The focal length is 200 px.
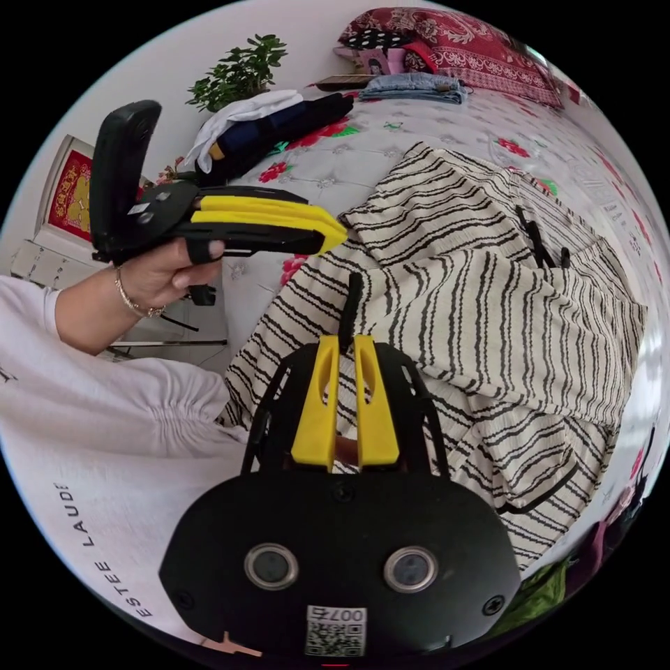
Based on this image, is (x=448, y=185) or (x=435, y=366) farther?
(x=448, y=185)

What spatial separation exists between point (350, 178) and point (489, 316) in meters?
0.371

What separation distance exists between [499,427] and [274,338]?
1.095ft

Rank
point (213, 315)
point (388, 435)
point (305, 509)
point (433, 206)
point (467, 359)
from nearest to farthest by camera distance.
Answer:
point (305, 509) < point (388, 435) < point (467, 359) < point (433, 206) < point (213, 315)

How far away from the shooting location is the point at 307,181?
1.212 ft

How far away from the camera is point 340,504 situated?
4.1cm

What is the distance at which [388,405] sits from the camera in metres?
0.075

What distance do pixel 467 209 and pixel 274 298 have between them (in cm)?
34.6

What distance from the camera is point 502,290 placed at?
18.3 cm

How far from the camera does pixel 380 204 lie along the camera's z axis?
11.00 inches

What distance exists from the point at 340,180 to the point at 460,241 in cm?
28.4

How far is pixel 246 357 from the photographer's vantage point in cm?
31.2

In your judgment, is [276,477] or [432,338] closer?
[276,477]

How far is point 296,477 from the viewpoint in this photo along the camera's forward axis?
0.048m

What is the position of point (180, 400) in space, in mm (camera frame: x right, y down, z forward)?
(-206, 80, 212)

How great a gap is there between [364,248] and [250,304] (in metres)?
0.218

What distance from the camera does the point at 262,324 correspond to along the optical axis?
0.309 m

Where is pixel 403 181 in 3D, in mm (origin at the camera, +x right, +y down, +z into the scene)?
(128, -289, 277)

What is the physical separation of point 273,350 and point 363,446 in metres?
0.256

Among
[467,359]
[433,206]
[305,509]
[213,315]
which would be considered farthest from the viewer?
[213,315]

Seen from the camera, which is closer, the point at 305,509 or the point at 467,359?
the point at 305,509

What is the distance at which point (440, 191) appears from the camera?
0.824 ft

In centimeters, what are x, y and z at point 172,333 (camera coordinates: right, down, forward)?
(-209.6, -9.8, 207.6)
